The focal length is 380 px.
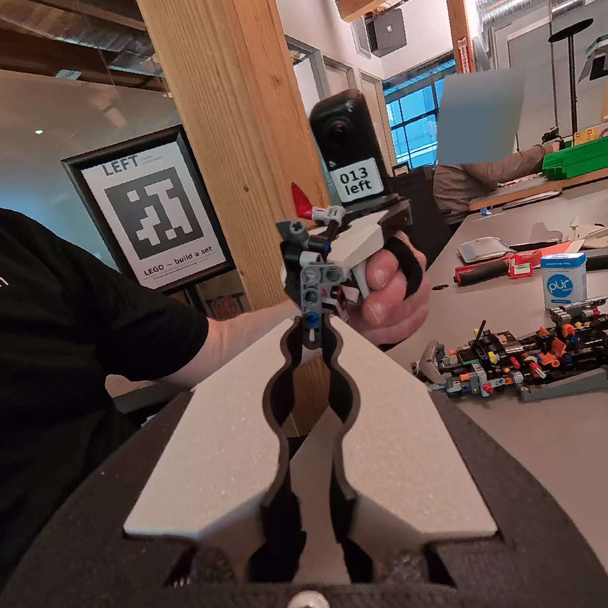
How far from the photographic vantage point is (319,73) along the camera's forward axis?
4270 mm

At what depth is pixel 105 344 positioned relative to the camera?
434 mm

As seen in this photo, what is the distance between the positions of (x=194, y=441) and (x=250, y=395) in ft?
0.060

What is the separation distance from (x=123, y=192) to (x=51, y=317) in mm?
547

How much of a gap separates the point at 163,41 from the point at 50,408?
0.661 metres

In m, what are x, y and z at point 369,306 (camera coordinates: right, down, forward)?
(0.044, 0.004, 0.249)

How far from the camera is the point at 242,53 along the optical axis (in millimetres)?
670

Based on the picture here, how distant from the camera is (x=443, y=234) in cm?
131.4

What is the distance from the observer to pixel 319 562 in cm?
24.6

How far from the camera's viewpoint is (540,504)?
63 mm

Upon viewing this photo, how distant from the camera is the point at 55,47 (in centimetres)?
318.6

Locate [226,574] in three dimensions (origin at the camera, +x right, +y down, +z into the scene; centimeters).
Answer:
(-1.2, 4.1, 5.2)

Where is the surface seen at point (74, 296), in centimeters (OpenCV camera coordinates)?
(-24.0, -0.3, 40.8)

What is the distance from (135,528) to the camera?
5.9 centimetres

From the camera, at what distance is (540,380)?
0.360 m
